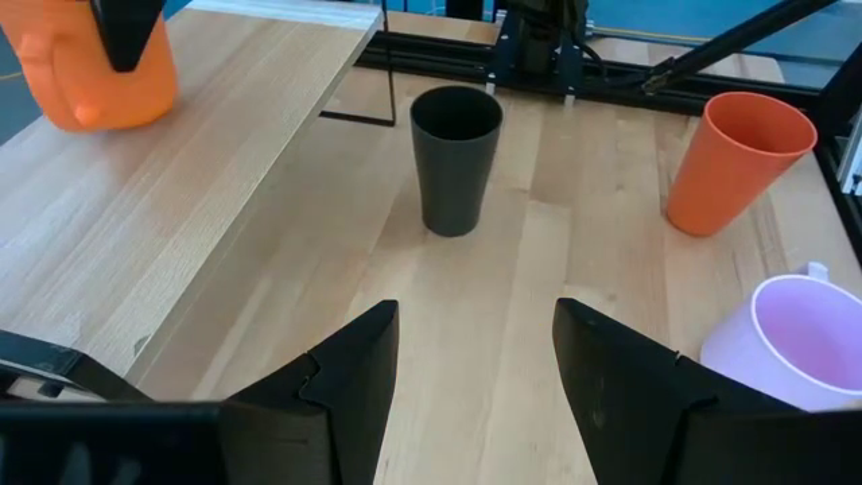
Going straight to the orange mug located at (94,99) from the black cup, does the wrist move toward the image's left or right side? left
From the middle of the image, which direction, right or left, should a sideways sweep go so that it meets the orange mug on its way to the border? left
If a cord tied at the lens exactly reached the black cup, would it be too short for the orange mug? no
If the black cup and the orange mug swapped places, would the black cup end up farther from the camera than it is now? no
